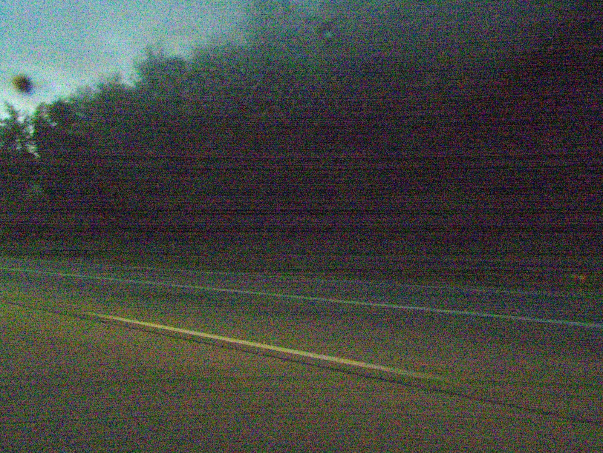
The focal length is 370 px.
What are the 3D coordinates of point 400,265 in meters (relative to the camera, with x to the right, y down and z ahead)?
(3.41, 1.31, 12.68)

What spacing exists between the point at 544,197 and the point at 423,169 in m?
7.65

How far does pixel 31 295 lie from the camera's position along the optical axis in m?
9.73

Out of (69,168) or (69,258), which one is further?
(69,168)

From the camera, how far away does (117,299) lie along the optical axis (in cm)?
917

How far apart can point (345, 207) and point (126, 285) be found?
16297 millimetres

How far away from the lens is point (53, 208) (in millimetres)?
52924

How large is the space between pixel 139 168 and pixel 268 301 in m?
36.7

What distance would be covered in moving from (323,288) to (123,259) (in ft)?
49.1

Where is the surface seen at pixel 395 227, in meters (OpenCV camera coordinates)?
(5.42, 0.08, 21.23)

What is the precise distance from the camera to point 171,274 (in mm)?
15071

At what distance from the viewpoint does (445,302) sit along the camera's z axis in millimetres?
8580

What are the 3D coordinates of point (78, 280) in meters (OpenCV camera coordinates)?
(-7.84, 1.83, 12.98)

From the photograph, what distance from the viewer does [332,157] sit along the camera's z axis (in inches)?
1176

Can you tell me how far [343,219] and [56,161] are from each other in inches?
1761

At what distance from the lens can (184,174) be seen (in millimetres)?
42540

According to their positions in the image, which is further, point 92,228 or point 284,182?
point 92,228

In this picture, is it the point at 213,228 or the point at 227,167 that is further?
the point at 227,167

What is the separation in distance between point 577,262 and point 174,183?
3250 centimetres

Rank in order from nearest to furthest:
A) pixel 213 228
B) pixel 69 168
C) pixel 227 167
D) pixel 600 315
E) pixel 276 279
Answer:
pixel 600 315, pixel 276 279, pixel 213 228, pixel 227 167, pixel 69 168

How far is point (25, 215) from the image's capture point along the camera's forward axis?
47.7 m

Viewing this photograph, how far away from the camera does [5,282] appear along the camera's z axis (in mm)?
12588

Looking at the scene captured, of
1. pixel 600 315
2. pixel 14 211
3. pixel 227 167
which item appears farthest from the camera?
pixel 14 211
